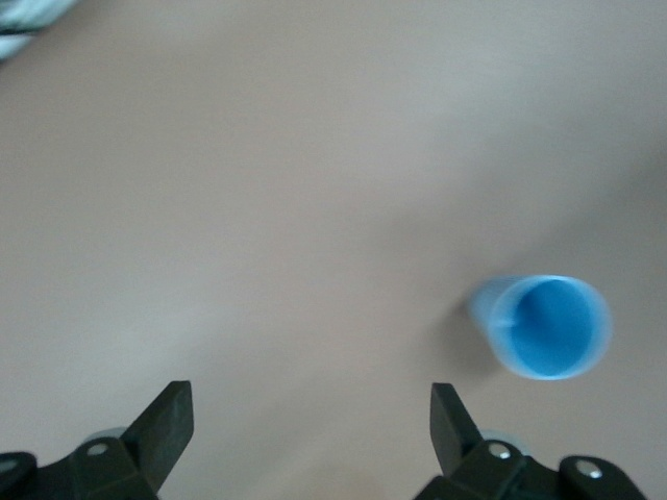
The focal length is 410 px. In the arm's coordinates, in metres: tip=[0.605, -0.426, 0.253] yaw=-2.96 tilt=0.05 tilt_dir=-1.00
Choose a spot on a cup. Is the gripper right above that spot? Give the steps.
Cup: at (545, 323)
Going straight down, the gripper lands at: (332, 304)
Offset right in the image ~ 0.192 m
Offset up in the image ~ -0.011 m
Image right, in the arm's axes = (cos(yaw), sin(yaw)) = (cos(-2.96), sin(-2.96)) = (-0.984, -0.181)
Image up, in the arm's axes = (-sin(yaw), cos(yaw)) = (0.181, -0.984)
Move = offset right * image right + offset up * image up = 0.192 * (-0.984, -0.181) + (-0.011) * (0.181, -0.984) = (-0.191, -0.024) m
New position = tip + move = (0.605, -0.426) + (-0.191, -0.024) = (0.414, -0.450) m
Distance to move = sqrt((-0.191)**2 + (-0.024)**2) = 0.193 m
Lined up (within 0.02 m)? 0.193 >= 0.02, so no
